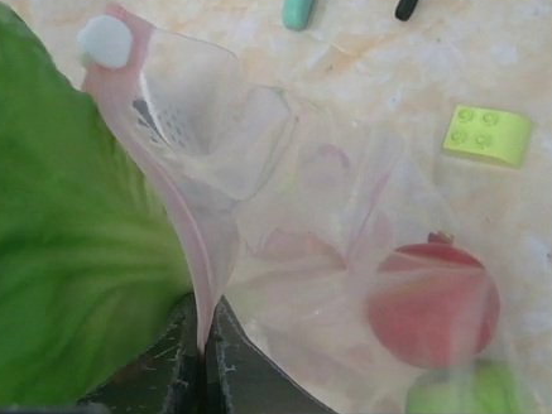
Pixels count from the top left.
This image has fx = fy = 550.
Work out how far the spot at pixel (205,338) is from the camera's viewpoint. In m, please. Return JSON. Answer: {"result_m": 0.109}
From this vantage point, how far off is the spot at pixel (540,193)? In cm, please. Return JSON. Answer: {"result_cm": 37.8}
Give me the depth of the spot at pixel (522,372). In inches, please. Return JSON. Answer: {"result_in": 13.9}
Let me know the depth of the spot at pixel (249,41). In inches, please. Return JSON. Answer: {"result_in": 20.3}
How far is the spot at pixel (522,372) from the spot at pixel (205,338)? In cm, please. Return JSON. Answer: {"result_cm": 30.7}
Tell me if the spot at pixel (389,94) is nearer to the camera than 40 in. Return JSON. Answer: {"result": true}
